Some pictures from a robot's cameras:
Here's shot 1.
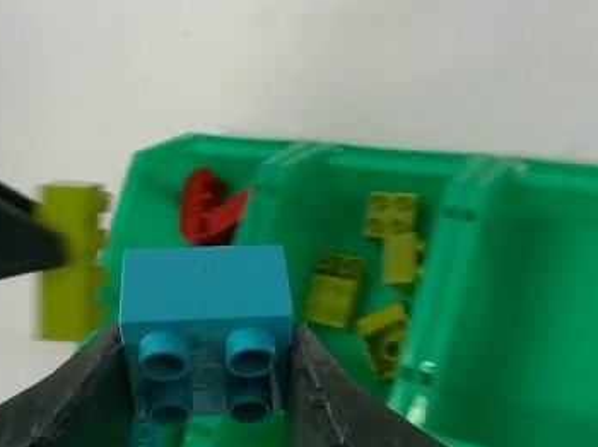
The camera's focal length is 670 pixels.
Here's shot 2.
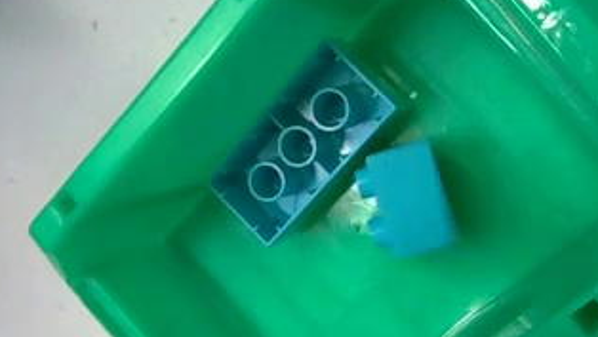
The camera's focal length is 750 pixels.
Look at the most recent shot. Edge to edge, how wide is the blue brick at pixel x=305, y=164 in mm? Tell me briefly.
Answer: 30 millimeters
